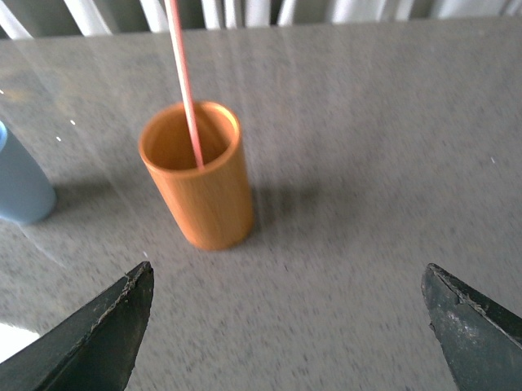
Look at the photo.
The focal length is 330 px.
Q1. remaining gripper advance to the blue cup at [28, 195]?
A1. Around 8.5 inches forward.

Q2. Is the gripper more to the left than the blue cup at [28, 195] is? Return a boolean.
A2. false

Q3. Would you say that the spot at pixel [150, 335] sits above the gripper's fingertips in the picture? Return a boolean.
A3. False.

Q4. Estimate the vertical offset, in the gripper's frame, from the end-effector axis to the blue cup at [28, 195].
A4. Move 3.8 inches down.

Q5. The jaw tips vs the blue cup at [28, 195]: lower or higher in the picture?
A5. In the picture, the jaw tips appear lower than the blue cup at [28, 195].

